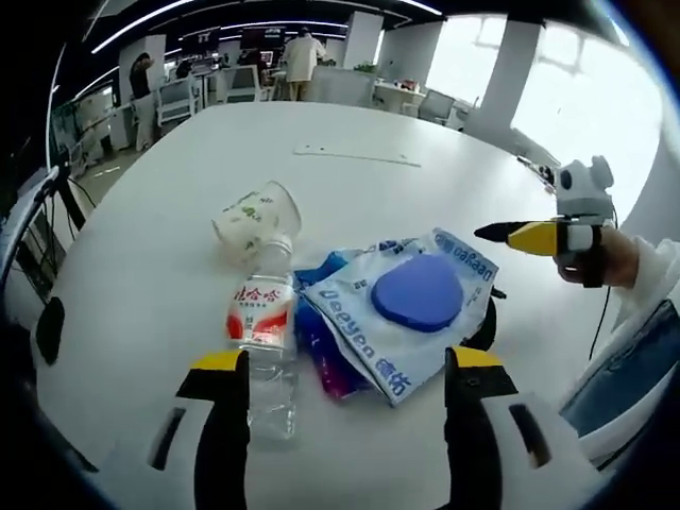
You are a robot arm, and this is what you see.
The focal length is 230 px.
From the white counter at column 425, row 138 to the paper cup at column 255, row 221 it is 71.1 cm.
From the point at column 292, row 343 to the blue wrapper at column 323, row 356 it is 3.8 cm.
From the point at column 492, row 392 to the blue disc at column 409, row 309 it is 11.1 cm.
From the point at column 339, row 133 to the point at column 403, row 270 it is 48.6 cm.
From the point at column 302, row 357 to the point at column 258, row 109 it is 84.5 cm.
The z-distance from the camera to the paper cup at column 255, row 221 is 20.2 cm.
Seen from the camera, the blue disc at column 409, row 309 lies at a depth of 17.1 cm.
